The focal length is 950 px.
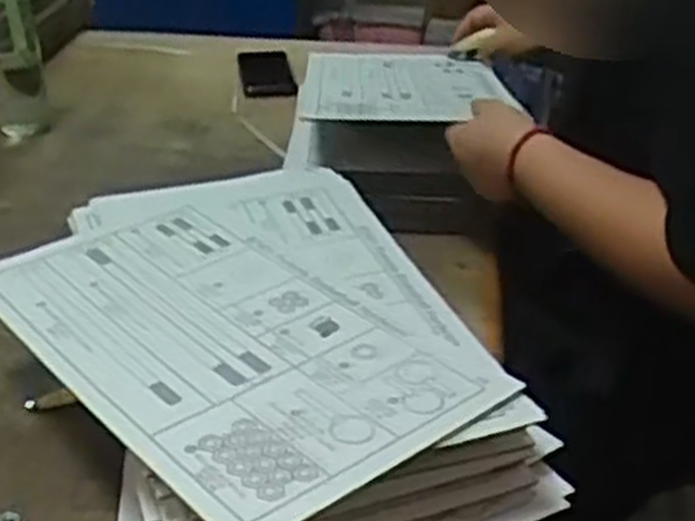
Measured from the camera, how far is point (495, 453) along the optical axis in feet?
1.974

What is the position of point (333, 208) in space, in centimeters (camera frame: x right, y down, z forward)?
(-1.2, -4.5, 84.6)

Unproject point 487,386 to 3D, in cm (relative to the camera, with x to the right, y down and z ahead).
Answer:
(9.1, 8.1, 61.0)

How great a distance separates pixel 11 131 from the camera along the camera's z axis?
123.2cm

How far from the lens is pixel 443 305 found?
697 millimetres

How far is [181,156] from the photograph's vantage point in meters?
1.200

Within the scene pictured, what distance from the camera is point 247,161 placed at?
1.202 m

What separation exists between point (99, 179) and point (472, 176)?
1.561ft

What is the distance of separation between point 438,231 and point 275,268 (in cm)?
30.3

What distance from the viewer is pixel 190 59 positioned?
1.459 m

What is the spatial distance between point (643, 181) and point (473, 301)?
190 mm

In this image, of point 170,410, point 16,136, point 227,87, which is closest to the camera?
point 170,410

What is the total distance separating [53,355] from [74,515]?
0.365ft

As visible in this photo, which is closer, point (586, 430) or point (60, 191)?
point (586, 430)

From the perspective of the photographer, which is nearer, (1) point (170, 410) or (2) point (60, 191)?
(1) point (170, 410)

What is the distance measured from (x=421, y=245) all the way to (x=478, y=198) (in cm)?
7.6

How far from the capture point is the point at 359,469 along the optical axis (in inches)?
21.17

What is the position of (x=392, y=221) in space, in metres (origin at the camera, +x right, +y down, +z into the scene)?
(0.047, -0.041, 1.006)

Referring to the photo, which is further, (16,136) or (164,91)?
(164,91)

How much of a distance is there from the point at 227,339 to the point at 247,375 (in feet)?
0.164

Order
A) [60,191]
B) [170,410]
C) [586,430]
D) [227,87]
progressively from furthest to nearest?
[227,87] → [60,191] → [586,430] → [170,410]

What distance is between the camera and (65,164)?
1187mm

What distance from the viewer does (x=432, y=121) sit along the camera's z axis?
944 millimetres
